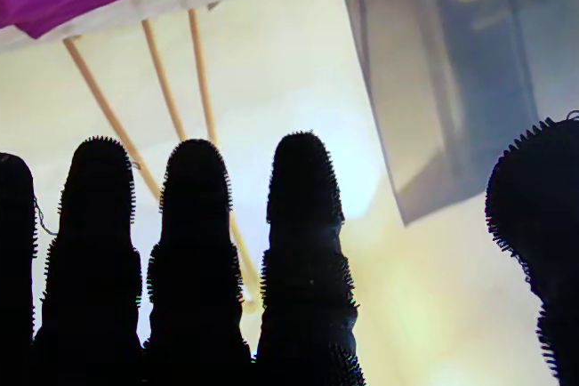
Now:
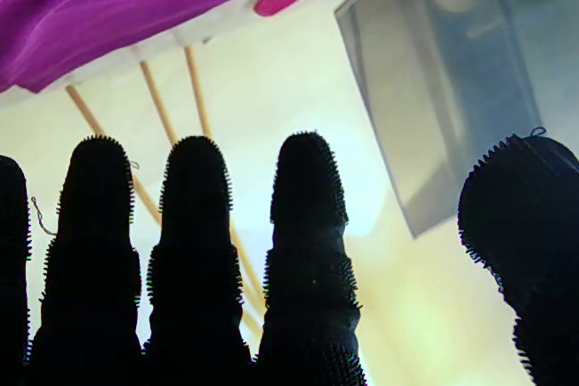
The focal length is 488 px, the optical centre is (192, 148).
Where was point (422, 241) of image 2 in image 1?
[413, 229]
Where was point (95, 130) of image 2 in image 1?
[93, 93]
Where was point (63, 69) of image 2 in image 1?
[66, 13]
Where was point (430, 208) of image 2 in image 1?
[423, 196]
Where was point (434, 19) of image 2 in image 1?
[441, 6]
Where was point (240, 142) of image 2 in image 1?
[239, 114]
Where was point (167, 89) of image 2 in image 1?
[169, 54]
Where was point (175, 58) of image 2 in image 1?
[179, 21]
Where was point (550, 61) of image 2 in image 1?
[553, 59]
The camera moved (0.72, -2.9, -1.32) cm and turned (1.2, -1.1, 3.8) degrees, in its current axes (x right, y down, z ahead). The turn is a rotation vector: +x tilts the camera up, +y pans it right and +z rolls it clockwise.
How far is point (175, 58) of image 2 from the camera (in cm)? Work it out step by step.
Match in image 1: (179, 21)
Lens distortion: small
With the camera's turn undone = (179, 21) rotated by (-1.2, 1.1, -3.8) degrees = (180, 33)
Shift in y = 33 - 58 = -25 px
Pixels from centre = 33 - 148 = -115 px
Depth = (focal length × move down - pixels from centre × move ahead) / shift = (488 × (-2.9) - (-115) × (-1.32)) / (-25) = (-1415.2 - 151.8) / (-25) = -1567 / (-25) = 62.7 cm
